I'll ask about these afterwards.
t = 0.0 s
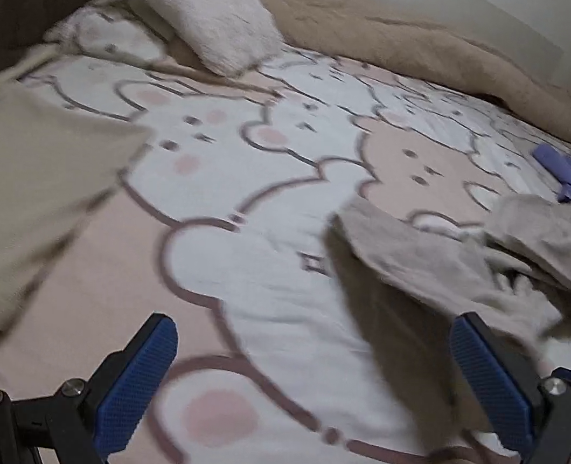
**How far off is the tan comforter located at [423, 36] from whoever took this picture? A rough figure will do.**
Roughly 87 centimeters.

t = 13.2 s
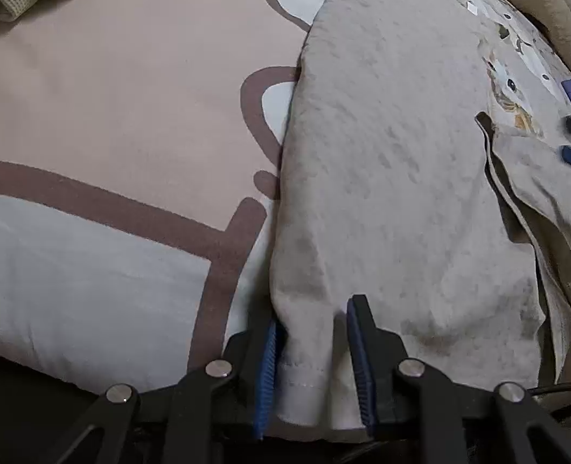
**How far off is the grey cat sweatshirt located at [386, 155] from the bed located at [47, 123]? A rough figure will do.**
Roughly 16 centimeters.

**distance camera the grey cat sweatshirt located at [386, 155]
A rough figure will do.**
Roughly 16 centimeters.

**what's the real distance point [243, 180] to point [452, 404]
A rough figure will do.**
Roughly 11 centimeters.

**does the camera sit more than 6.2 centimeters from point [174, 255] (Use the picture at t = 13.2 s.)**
Yep.

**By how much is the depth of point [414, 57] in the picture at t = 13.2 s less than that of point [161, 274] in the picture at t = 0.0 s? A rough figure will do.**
4 centimeters.

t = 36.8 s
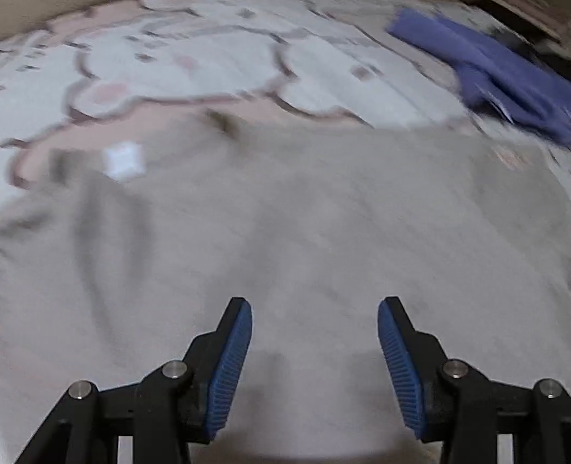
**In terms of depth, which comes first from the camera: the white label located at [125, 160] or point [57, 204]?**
Point [57, 204].

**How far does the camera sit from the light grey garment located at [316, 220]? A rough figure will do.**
Roughly 22 centimeters.

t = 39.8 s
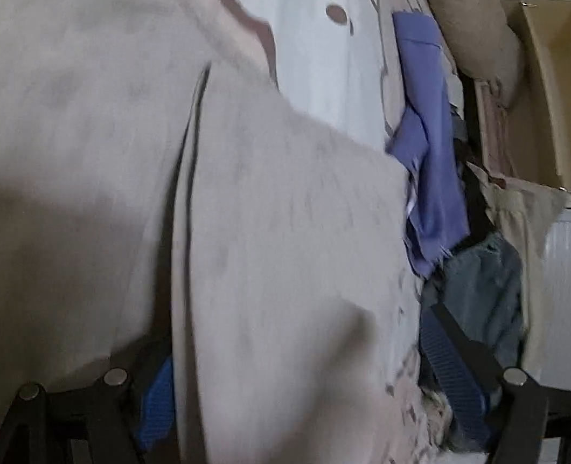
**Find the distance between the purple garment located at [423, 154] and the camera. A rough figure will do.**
Roughly 39 centimeters.

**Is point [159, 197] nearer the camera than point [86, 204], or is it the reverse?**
Point [86, 204].

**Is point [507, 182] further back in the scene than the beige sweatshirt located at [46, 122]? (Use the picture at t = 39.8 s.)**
Yep.

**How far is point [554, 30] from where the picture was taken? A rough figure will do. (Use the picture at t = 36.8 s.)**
Roughly 65 centimeters.

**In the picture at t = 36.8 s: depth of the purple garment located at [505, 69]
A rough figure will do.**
Roughly 43 centimeters.

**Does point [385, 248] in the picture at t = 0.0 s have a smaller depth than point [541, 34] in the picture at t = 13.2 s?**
Yep.

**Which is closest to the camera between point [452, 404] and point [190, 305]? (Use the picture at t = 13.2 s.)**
Point [452, 404].

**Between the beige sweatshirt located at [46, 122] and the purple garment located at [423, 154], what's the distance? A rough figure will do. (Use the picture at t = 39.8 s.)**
Roughly 40 centimeters.

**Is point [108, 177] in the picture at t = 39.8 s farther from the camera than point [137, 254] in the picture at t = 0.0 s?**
Nope.

